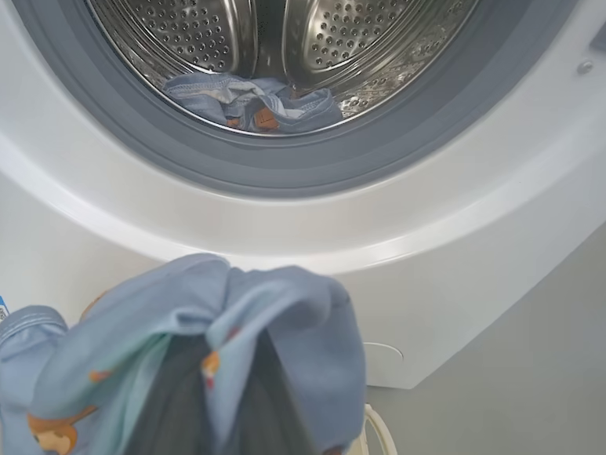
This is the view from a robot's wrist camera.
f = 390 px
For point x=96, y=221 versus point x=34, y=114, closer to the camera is point x=34, y=114.
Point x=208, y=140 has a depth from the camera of 291 millimetres.
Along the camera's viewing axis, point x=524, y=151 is 294 millimetres out.
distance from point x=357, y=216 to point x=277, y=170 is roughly 79 millimetres
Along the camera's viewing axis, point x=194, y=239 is 319 millimetres out.
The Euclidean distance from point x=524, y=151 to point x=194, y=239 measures 255 millimetres.
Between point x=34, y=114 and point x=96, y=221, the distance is 92 millimetres.
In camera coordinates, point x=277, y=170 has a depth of 289 millimetres.
